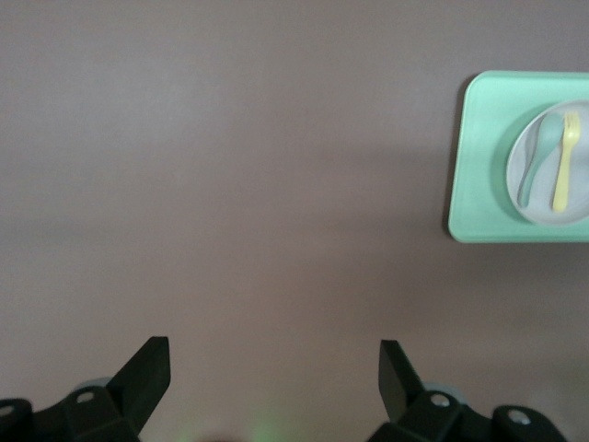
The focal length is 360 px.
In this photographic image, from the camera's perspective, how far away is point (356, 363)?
655 millimetres

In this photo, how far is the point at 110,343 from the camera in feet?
2.032

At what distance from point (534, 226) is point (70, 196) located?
29.91 inches

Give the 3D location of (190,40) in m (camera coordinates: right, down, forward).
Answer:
(-0.152, -0.262, 0.505)

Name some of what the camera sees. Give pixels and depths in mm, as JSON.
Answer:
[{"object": "fork", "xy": [564, 167], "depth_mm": 567}]

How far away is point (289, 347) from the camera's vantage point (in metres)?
0.639

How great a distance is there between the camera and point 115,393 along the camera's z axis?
0.376 ft

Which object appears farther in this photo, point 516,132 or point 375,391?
point 375,391

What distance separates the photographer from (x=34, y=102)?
0.514 metres

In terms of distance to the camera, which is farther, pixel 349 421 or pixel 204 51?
pixel 349 421

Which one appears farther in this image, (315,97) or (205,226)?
(205,226)

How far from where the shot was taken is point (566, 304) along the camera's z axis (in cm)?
64.8

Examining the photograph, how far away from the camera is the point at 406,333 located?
2.118ft

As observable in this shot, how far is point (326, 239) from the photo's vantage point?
59.2 cm

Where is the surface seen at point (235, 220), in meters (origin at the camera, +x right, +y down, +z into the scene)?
(-0.100, -0.007, 0.574)

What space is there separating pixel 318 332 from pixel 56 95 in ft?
1.827

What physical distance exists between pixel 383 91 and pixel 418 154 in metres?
0.112

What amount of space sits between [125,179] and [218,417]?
0.467 m
